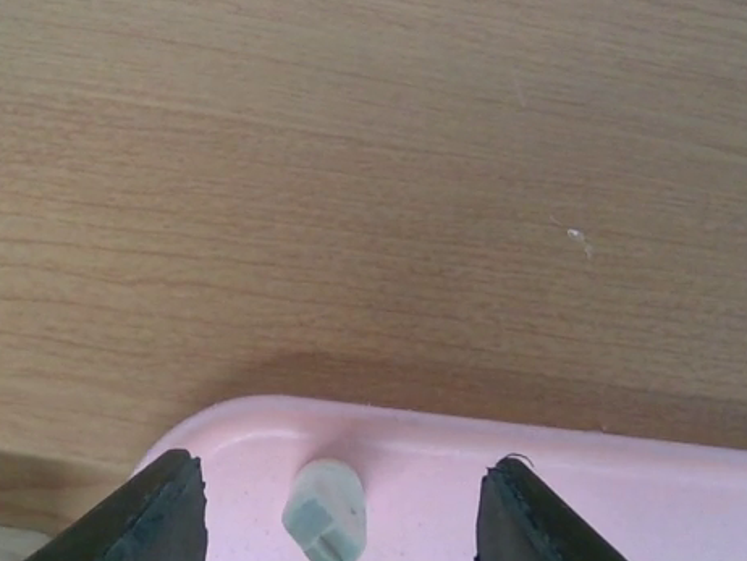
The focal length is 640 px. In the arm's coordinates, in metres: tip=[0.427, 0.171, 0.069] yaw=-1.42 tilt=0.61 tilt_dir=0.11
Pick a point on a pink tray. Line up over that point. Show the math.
Pink tray: at (746, 535)
Where the gripper would land: (343, 450)
Error right in the picture ≈ 0.096 m
Error up in the picture ≈ -0.021 m
Picture right, in the arm's axes = (cos(yaw), sin(yaw)) = (cos(-1.42), sin(-1.42)) = (0.150, -0.989)
Picture up, in the arm's axes = (-sin(yaw), cos(yaw)) = (0.989, 0.150)
Move = error right × picture right + error up × picture up = 0.096 × (0.150, -0.989) + (-0.021) × (0.989, 0.150) = (-0.006, -0.098) m
New position = tip + move = (0.427, 0.171) + (-0.006, -0.098) = (0.421, 0.073) m
Distance to move = √((-0.006)² + (-0.098)²) = 0.098 m
Lined up to begin with (within 0.02 m)? 0.098 ≥ 0.02, so no
